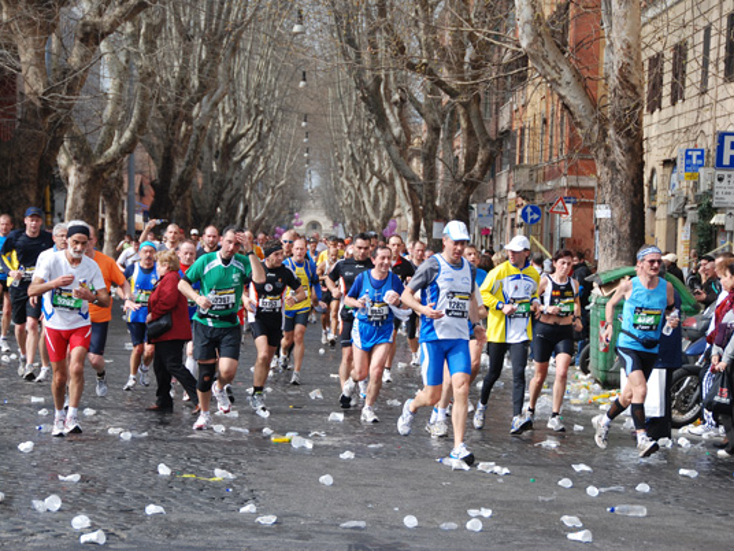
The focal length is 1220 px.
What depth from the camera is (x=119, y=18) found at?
20327 mm

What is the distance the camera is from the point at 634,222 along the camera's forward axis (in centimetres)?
1517

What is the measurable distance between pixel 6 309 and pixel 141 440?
8094 mm

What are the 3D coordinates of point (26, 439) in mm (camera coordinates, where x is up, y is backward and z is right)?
(-1276, -9493, -2653)

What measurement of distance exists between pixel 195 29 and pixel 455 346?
23801 millimetres

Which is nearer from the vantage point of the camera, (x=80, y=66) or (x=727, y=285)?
(x=727, y=285)

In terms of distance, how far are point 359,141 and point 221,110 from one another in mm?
10138

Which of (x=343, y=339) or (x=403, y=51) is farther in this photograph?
(x=403, y=51)

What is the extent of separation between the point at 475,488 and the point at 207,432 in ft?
9.86

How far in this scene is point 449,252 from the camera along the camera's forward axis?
31.1 ft

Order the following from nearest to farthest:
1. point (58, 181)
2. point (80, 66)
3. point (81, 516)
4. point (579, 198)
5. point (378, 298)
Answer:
1. point (81, 516)
2. point (378, 298)
3. point (80, 66)
4. point (579, 198)
5. point (58, 181)

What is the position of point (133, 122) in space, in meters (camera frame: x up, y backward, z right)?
(3.13, -24.92, -4.78)

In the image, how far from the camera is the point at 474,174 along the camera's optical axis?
27461mm

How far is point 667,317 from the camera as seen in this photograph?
10062mm

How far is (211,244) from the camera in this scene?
524 inches

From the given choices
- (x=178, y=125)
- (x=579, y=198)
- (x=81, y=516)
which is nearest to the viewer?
(x=81, y=516)

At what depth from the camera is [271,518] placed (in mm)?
6642

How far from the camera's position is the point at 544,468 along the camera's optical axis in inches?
349

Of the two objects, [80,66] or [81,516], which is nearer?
[81,516]

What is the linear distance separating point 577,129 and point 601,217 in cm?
125

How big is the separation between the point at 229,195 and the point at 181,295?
35.0 metres

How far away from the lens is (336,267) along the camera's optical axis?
13.8 meters

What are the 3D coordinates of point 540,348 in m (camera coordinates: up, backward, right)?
(-0.67, -11.19, 1.59)
